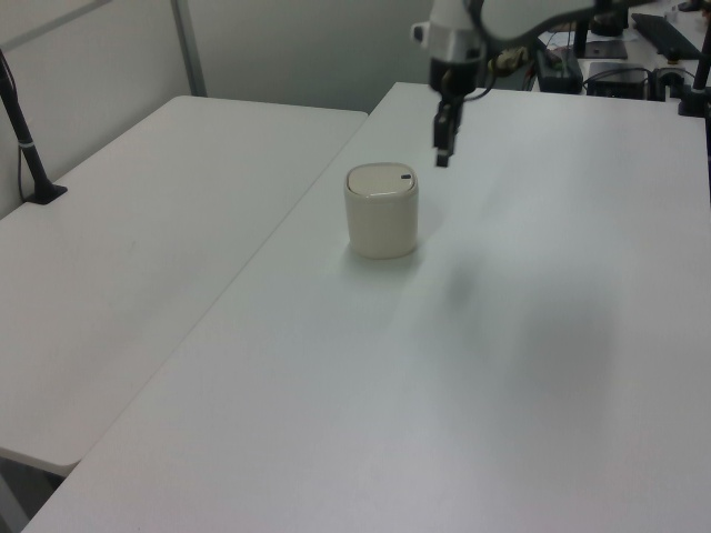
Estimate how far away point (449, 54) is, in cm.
98.7
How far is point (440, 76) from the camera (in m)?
1.02
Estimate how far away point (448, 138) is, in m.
1.05
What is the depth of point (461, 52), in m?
0.98
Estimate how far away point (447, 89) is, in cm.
102.4
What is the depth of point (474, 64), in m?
1.02
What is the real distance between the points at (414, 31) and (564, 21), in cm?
28.0
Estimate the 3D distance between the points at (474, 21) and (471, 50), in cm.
10.4
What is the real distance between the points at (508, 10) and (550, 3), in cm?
5.0
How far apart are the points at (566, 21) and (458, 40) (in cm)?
17.6
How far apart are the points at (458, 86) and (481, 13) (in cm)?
16.9
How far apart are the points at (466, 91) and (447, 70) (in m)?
0.04
